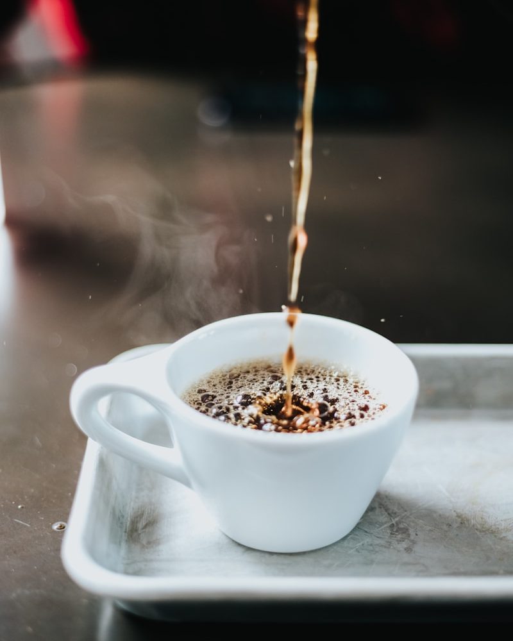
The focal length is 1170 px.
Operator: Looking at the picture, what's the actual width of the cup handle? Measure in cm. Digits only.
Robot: 3.3
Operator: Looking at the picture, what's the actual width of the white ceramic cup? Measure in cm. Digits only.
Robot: 8.4
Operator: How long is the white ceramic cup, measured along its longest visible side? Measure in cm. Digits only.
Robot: 11.9
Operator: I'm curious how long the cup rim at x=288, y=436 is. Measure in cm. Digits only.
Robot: 8.7
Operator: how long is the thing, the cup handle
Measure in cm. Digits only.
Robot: 5.4
